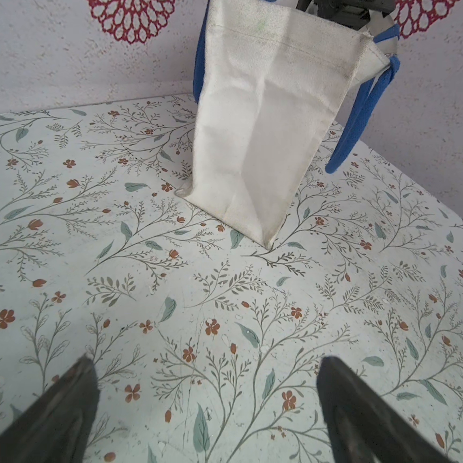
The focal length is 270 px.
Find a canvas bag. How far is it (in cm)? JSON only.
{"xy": [284, 61], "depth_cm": 24.5}
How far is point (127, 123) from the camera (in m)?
0.471
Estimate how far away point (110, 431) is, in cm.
21.1
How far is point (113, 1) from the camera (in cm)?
43.7
